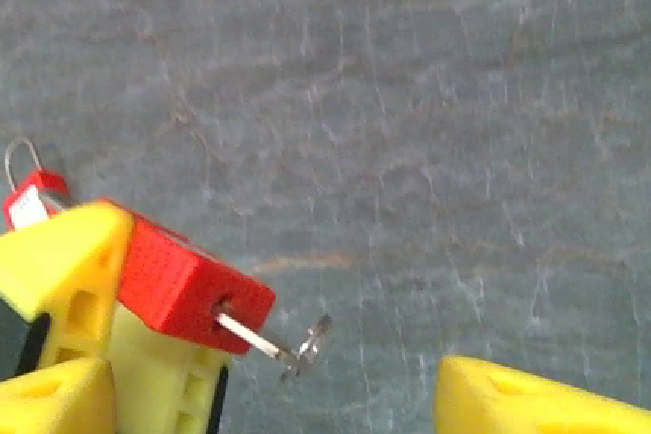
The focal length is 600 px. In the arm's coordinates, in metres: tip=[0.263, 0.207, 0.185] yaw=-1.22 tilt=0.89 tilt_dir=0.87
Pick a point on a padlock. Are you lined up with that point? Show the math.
Padlock: pixel (35, 198)
Going straight down, the gripper lands at: (499, 353)
Offset right in the image ≈ -0.256 m
Offset up in the image ≈ 0.087 m
Image right, in the arm's axes = (cos(yaw), sin(yaw)) = (cos(-1.22), sin(-1.22)) = (0.344, -0.939)
Image up, in the arm's axes = (-sin(yaw), cos(yaw)) = (0.939, 0.344)
Move = offset right * image right + offset up * image up = -0.256 * (0.344, -0.939) + 0.087 * (0.939, 0.344) = (-0.006, 0.270) m
Goal = tip + move = (0.263, 0.207) + (-0.006, 0.270) = (0.257, 0.477) m
Distance to move = sqrt((-0.006)^2 + 0.270^2) = 0.270 m
Lined up (within 0.02 m)? 0.270 >= 0.02, so no
